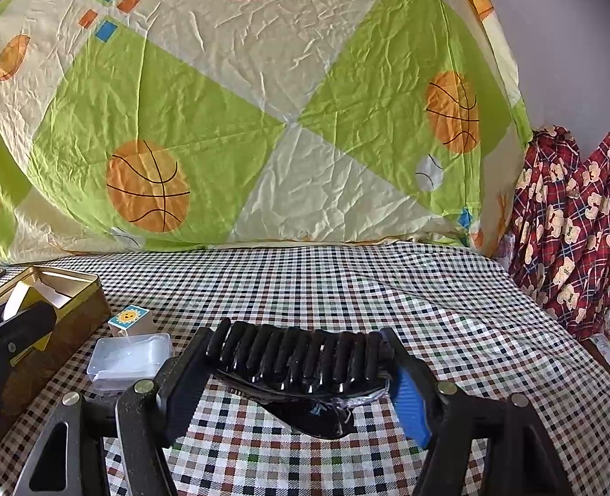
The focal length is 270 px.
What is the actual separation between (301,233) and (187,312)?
0.234 metres

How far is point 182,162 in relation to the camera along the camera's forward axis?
38.0 cm

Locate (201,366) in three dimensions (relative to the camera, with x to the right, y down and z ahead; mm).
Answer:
(-38, 43, 89)

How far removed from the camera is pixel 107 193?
370 mm

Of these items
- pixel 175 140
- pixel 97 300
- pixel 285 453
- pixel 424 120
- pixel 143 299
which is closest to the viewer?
pixel 285 453

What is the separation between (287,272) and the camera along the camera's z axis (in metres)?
0.389

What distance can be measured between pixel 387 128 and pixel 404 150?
0.153 feet

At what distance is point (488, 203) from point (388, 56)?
1.165 feet

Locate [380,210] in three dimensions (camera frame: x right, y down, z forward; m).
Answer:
(0.130, -0.065, 0.456)

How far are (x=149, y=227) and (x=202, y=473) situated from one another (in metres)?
0.392

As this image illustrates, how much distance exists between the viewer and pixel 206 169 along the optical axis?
1.282 ft

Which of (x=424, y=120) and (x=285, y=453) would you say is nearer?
(x=285, y=453)

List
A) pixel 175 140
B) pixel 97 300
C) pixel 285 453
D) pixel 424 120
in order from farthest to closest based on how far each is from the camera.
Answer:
1. pixel 424 120
2. pixel 175 140
3. pixel 97 300
4. pixel 285 453

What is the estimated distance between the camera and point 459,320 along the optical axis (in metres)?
0.270

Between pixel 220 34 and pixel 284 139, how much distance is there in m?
0.212

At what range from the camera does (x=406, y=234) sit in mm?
480

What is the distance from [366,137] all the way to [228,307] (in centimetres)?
32.9

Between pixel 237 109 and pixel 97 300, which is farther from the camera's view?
pixel 237 109

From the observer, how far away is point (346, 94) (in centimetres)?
38.2

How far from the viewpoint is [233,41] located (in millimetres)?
325

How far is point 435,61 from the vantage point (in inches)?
14.70

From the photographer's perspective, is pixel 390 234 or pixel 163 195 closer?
pixel 163 195

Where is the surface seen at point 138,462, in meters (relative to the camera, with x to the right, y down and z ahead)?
(-0.038, 0.049, 0.039)
